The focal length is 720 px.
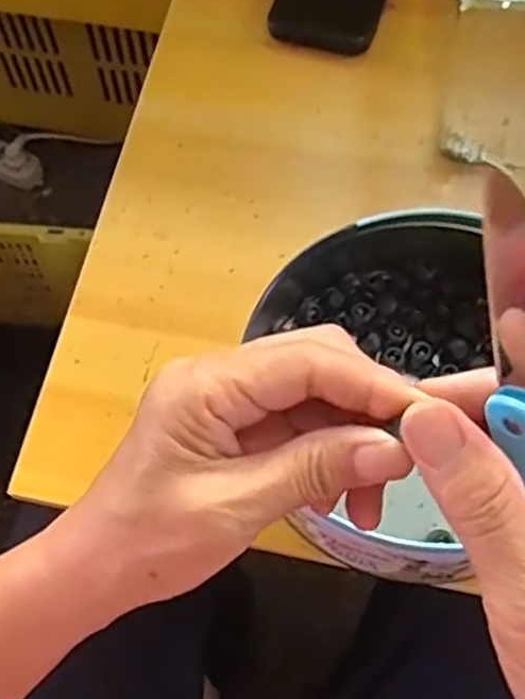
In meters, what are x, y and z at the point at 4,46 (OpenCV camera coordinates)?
(-0.366, -0.428, 1.037)

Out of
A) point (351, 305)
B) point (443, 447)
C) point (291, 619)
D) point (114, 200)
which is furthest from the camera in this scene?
point (291, 619)

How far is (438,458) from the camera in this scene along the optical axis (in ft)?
0.688

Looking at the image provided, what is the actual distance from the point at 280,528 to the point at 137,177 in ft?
0.857

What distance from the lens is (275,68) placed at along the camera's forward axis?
1.797ft

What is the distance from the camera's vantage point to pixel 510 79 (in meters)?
0.523

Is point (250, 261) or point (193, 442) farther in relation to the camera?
point (250, 261)

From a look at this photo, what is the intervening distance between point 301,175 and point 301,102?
68 millimetres

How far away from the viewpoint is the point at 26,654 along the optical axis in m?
0.252

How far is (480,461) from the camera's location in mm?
205

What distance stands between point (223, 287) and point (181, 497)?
0.264 meters

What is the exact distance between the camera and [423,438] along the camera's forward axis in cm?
21.1

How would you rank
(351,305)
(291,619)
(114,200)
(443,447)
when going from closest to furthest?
(443,447)
(351,305)
(114,200)
(291,619)

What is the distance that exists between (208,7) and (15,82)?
2.084 ft

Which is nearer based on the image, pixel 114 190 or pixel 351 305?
pixel 351 305

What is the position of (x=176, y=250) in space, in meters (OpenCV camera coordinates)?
(-0.057, -0.065, 0.481)

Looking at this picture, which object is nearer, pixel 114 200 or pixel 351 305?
pixel 351 305

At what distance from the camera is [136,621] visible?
1.537 feet

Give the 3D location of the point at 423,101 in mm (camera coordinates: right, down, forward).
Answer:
(112, -172, 524)

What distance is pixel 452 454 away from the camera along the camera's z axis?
0.208 meters

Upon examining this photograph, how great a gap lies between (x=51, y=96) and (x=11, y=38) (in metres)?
0.096

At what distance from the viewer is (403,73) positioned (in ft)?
1.757

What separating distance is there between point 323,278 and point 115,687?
0.296 m
